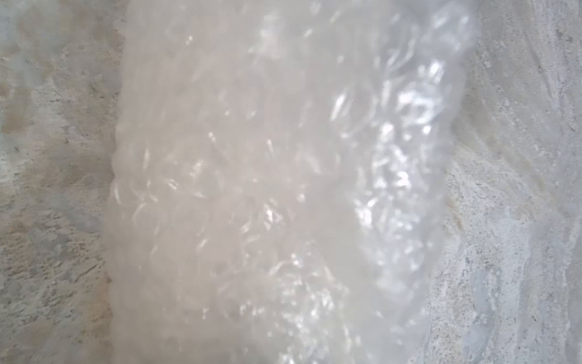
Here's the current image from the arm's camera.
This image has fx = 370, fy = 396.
1. Let me know whether pixel (116, 115) is farther from the camera than 7 cm.
yep
2. Depth estimate for pixel (100, 301), please. Give it in cm.
approximately 10.9 cm
3. Pixel (479, 220) is how far from the camera, in cm?
approximately 22.5 cm
